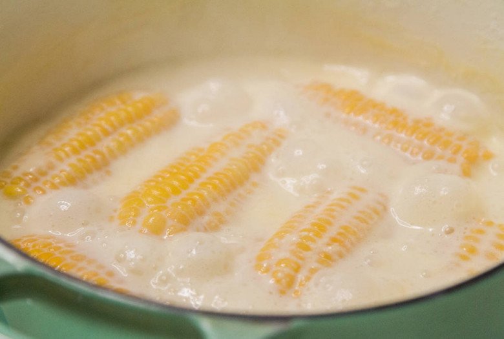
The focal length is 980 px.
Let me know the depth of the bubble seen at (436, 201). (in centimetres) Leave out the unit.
52.7
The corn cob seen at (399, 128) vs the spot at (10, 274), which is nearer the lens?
spot at (10, 274)
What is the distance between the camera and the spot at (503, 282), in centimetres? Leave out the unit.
40.0
